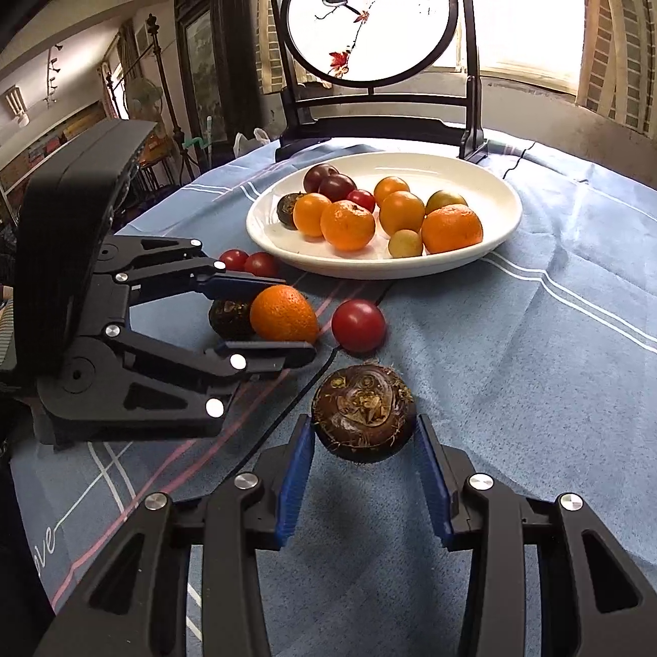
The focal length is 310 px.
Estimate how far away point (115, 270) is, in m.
0.12
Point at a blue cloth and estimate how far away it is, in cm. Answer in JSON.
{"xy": [591, 359], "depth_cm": 16.3}
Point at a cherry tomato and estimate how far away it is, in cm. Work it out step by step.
Pixel: (358, 322)
Endpoints: (331, 326), (385, 326)
Size in pixels = 385 - 331 = 54 px
Real size ≈ 3.1 cm
Distance = focal length * real size / size in pixels = 310 * 3.1 / 54 = 17.8 cm
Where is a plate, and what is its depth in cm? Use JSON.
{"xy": [428, 174], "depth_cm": 32.5}
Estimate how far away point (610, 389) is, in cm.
14.6
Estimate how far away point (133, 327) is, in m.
0.23
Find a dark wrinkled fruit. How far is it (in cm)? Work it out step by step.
Pixel: (364, 409)
Endpoints: (315, 428), (412, 400)
Size in pixels = sqrt((412 - 315)^2 + (428 - 400)^2) = 101 px
Real size ≈ 3.9 cm
Distance = focal length * real size / size in pixels = 310 * 3.9 / 101 = 12.0 cm
